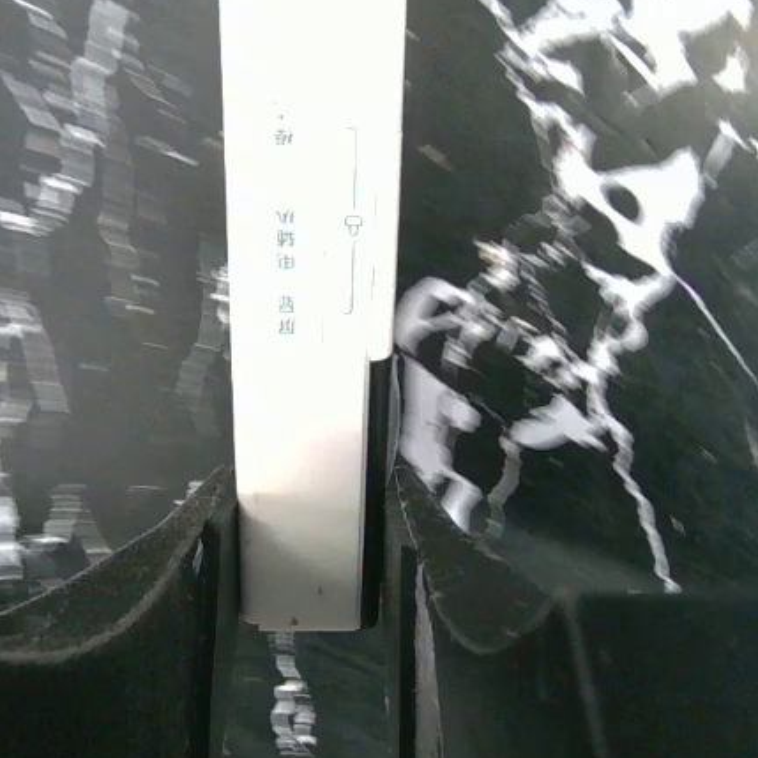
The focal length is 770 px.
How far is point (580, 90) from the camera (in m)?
0.151
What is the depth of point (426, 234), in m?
0.174
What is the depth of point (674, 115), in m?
0.144
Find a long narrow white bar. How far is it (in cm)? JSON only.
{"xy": [311, 13], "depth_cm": 9.9}
